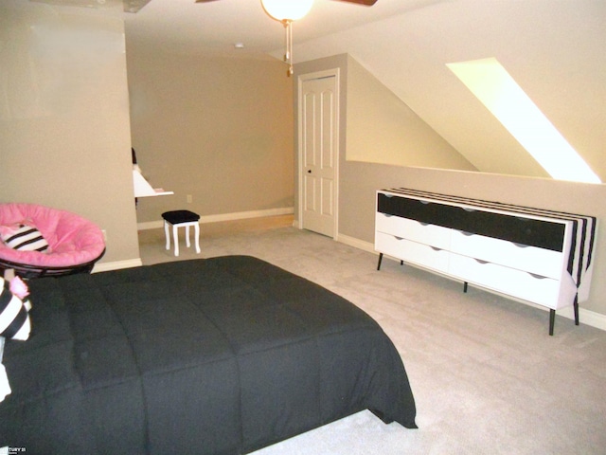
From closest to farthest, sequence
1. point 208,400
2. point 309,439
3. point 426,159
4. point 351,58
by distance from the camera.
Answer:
point 208,400, point 309,439, point 351,58, point 426,159

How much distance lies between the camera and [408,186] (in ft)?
15.2

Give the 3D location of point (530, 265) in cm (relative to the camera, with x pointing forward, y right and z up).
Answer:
(319, 159, -27)

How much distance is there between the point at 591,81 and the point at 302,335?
10.4 ft

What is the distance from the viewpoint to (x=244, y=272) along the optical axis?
268 cm

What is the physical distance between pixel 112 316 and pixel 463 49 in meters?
3.59

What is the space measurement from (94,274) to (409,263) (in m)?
3.12

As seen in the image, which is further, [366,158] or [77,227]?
[366,158]

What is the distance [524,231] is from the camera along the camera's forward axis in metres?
3.21

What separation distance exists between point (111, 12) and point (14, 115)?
120cm

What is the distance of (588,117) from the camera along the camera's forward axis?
3889 millimetres

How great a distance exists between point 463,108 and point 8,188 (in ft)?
14.6

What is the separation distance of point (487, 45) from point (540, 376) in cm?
266

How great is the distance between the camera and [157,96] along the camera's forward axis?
631cm

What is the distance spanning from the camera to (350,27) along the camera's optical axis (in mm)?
4523

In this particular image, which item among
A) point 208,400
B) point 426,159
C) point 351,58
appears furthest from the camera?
point 426,159

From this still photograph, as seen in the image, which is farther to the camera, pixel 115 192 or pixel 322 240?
pixel 322 240

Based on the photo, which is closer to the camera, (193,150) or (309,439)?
(309,439)

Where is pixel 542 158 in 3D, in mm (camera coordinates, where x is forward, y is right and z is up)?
(5133, 2692, 773)

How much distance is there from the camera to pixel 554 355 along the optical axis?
2836 mm

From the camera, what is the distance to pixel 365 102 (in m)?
5.47

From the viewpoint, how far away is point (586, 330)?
10.5 feet

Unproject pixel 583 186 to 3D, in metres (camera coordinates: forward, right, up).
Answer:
(3.19, 1.97, 0.29)
